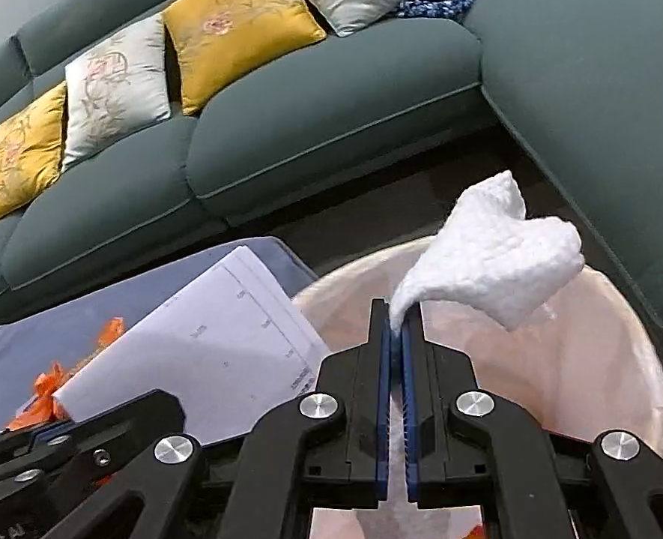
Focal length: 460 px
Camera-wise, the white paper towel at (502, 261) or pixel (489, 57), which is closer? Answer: The white paper towel at (502, 261)
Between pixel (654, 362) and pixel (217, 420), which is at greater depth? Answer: Pixel (654, 362)
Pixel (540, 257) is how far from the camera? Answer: 4.7 inches
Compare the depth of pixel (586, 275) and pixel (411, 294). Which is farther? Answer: Pixel (586, 275)
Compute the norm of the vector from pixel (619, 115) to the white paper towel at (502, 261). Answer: 21.6 inches
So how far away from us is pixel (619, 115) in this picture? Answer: 20.1 inches
